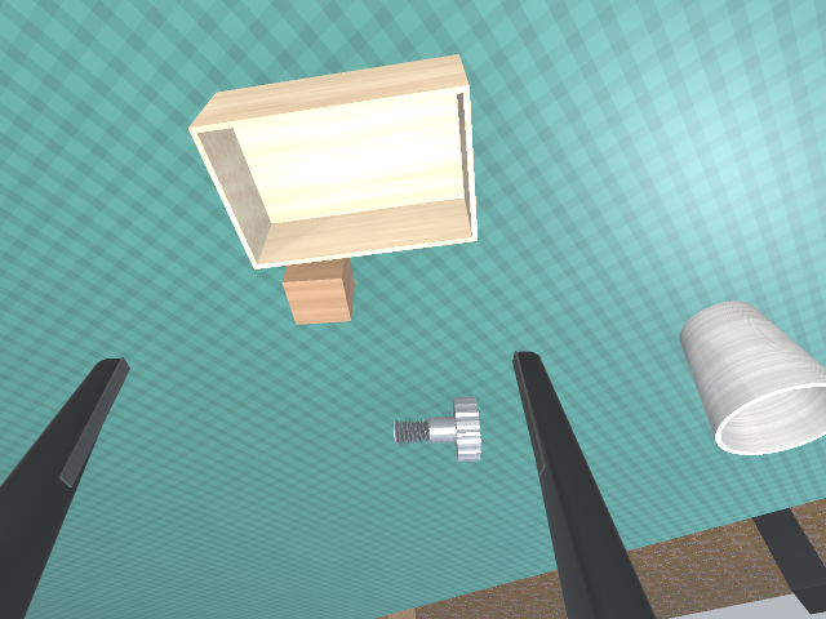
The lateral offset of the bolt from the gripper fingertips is six centimetres right.
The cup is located twenty-six centimetres from the end effector's fingertips.
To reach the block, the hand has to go left.
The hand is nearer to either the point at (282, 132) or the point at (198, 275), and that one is the point at (282, 132).
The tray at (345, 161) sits fourteen centimetres from the gripper's fingertips.
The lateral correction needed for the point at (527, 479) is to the right.
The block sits twenty-six centimetres from the camera.
